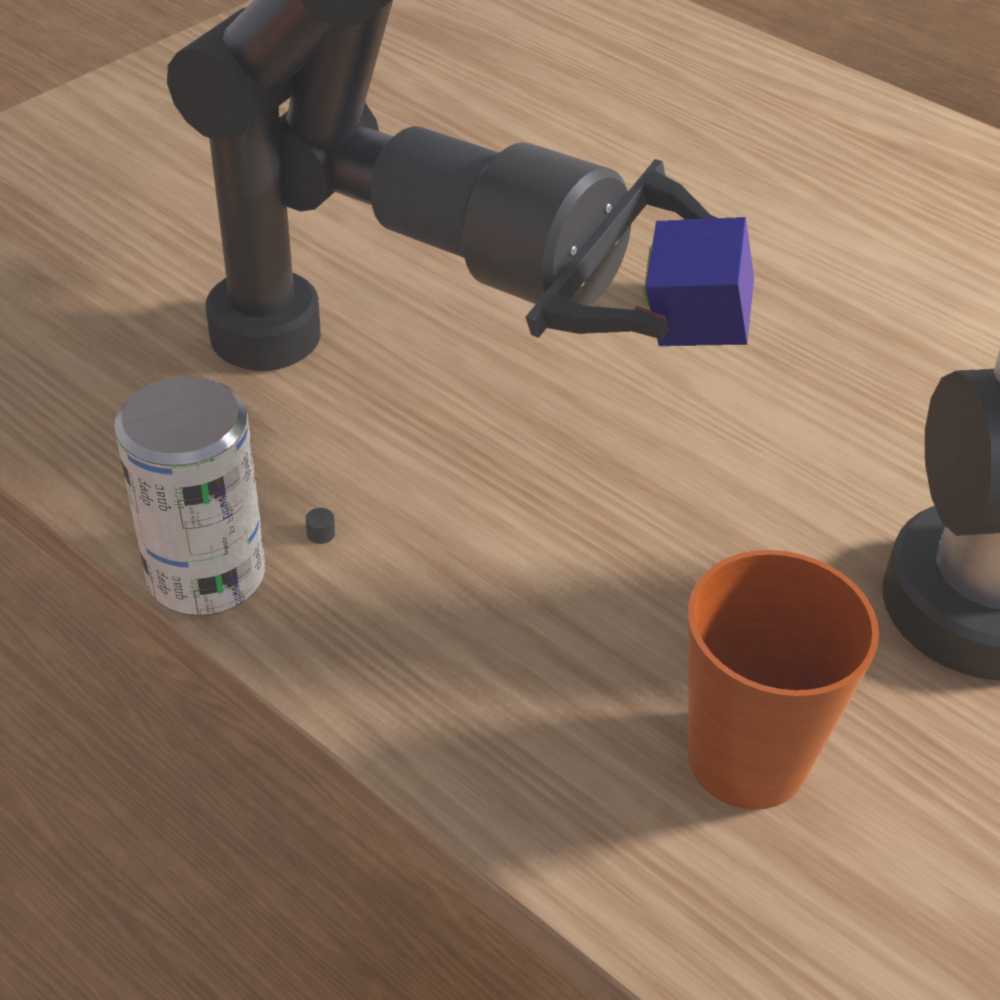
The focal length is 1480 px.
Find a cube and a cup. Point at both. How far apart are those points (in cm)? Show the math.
Cube: at (702, 281), depth ≈ 74.3 cm
Cup: at (778, 646), depth ≈ 74.4 cm
Difference across the image ≈ 18.7 cm
Depth difference = 74.4 − 74.3 = 0.1 cm
Total distance = √(difference across the image² + depth difference²) = √(18.7² + 0.1²) = 18.7 cm
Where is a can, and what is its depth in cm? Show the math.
Position in the image: (192, 493)
Opposite edges: (172, 377), (219, 612)
Span in the image = √((219 − 172)² + (612 − 377)²) = 240 px
True span ≈ 13.2 cm
Depth = focal length × true span / span in the image = 1480 × 13.2 / 240 = 81.4 cm
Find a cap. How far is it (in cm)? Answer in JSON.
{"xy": [320, 525], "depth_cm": 84.6}
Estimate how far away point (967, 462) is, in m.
0.731
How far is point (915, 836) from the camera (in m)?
0.729
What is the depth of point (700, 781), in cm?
74.4
